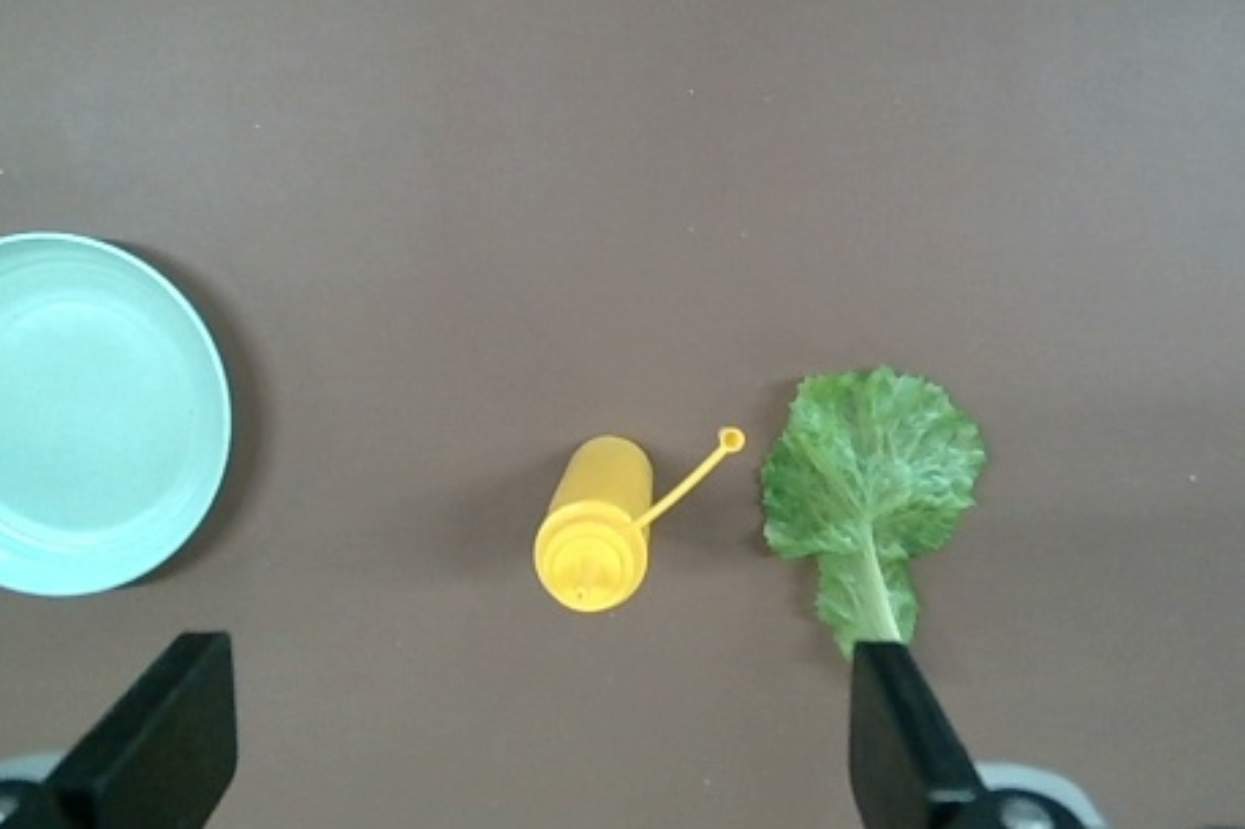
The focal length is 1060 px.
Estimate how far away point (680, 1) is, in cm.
56.3
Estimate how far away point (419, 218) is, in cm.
57.5
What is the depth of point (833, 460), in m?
0.551
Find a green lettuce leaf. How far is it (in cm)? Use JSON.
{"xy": [871, 468], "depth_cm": 55.5}
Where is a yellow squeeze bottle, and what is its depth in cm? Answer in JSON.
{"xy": [593, 536], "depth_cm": 42.9}
